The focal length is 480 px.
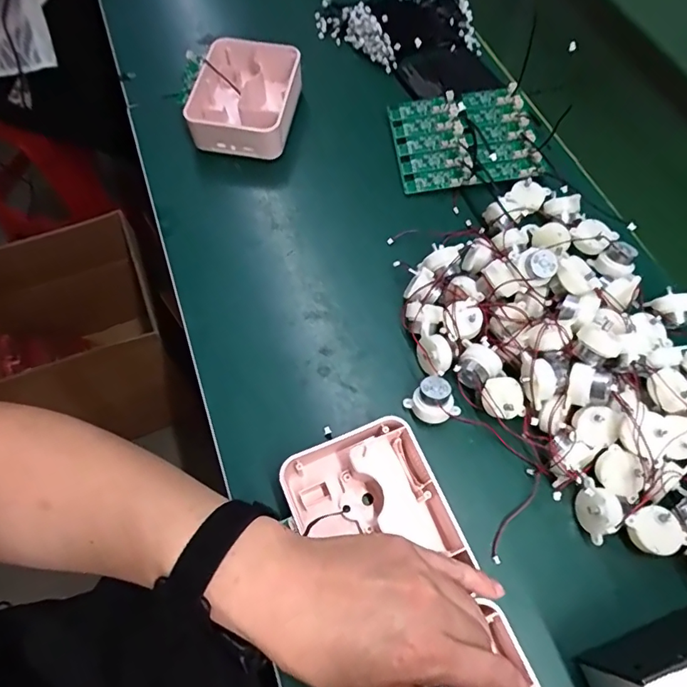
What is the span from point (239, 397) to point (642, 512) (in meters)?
0.310

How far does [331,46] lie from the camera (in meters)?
0.579

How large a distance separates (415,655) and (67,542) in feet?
0.637

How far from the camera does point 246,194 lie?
492 mm

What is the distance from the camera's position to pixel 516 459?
0.378 meters

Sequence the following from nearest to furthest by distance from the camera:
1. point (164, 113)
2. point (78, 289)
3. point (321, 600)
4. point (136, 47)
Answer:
point (321, 600) < point (164, 113) < point (136, 47) < point (78, 289)

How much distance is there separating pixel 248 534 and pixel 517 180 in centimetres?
40.2

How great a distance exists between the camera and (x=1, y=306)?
0.984m

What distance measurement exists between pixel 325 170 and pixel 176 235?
0.168 m

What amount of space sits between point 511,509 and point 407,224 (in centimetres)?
26.8

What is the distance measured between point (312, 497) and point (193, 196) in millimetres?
320

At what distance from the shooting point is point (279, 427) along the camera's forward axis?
0.388m

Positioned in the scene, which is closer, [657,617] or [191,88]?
[657,617]

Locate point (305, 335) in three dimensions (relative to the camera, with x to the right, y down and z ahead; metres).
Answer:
(-0.033, -0.007, 0.420)

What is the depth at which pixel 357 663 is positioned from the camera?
9.06 inches

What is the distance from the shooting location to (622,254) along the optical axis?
426mm

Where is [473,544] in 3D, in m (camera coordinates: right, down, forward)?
(0.094, 0.145, 0.347)

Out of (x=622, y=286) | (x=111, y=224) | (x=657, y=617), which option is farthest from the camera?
(x=111, y=224)

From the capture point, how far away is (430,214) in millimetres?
474

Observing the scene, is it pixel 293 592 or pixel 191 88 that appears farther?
pixel 191 88

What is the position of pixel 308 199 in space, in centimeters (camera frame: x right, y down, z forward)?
(-3.6, -14.8, 49.3)

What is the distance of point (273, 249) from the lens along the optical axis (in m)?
0.460

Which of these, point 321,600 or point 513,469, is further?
point 513,469
